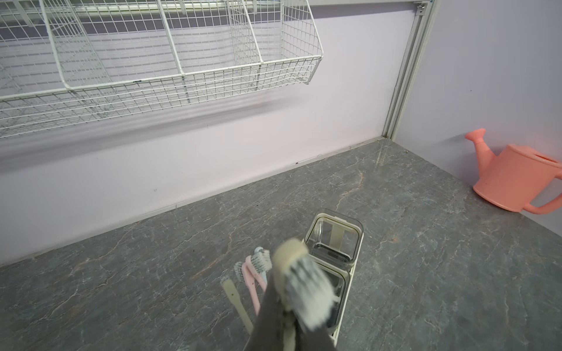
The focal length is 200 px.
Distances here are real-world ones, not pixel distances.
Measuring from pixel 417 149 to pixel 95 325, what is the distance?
0.90 m

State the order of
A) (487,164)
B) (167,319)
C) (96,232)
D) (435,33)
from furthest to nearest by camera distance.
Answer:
(435,33) → (487,164) → (96,232) → (167,319)

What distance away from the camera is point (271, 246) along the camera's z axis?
0.41 metres

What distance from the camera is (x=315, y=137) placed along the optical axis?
0.63 m

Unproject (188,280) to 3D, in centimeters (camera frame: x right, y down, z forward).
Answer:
(-17.2, 18.3, 35.8)

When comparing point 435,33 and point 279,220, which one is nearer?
point 279,220

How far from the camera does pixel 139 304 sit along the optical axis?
0.33 meters

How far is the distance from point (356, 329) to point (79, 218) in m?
0.60

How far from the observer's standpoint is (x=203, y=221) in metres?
0.46

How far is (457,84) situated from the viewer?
548 mm

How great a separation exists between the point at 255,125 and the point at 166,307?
40.0 cm

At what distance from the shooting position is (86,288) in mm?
353

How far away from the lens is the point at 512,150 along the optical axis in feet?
1.43

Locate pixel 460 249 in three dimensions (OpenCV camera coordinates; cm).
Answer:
(34.9, 14.2, 38.8)

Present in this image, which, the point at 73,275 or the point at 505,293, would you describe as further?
the point at 73,275

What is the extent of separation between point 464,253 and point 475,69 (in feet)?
1.44

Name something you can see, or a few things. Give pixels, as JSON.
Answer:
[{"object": "toothbrush", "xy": [299, 280]}]

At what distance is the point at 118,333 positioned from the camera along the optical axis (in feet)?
0.99
